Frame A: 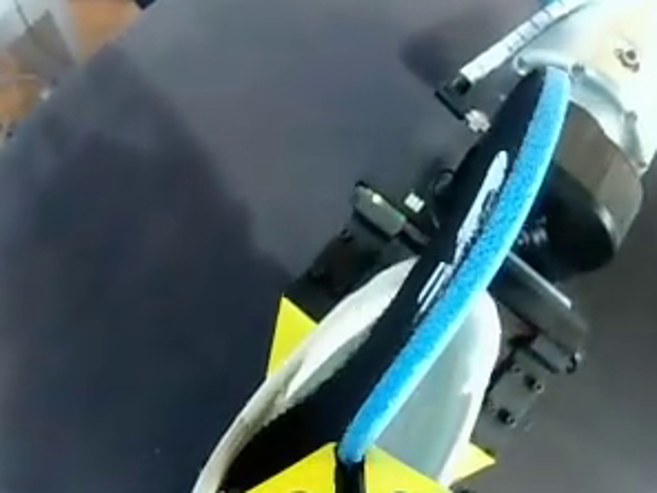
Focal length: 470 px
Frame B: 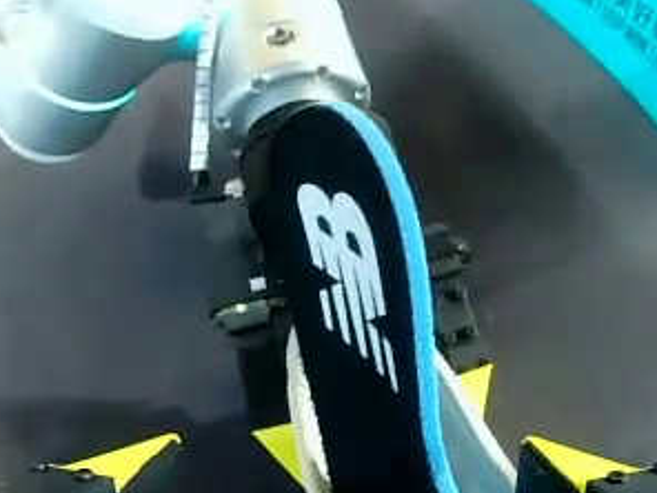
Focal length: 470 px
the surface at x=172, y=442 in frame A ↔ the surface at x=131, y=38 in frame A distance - 31.0 centimetres
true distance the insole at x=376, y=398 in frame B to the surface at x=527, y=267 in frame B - 19.8 centimetres
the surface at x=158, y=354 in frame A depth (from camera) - 24.1 centimetres
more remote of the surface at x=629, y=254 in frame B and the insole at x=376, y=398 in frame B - the surface at x=629, y=254 in frame B
